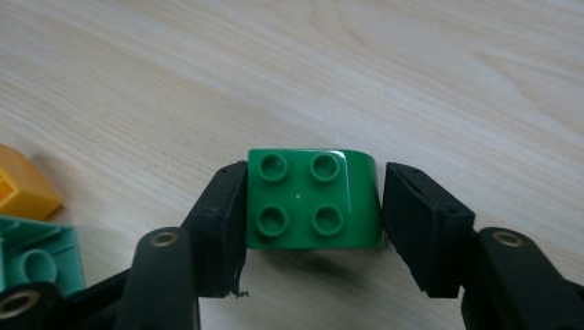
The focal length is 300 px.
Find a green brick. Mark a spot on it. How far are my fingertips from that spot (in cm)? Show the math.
Where the fingertips would meet: at (315, 182), depth ≈ 11.2 cm
Green brick: at (313, 200), depth ≈ 8.6 cm
Ahead = object depth - fingertip depth = 8.6 - 11.2 = -2.6 cm
Right of the fingertips ≈ -0.3 cm
Down from the fingertips ≈ 0.4 cm
Distance = √(ahead² + right² + down²) = √((-2.6)² + (-0.3)² + 0.4²) = 2.6 cm
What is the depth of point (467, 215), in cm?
6.5
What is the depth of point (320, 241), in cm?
8.3
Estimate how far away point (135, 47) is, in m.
0.142
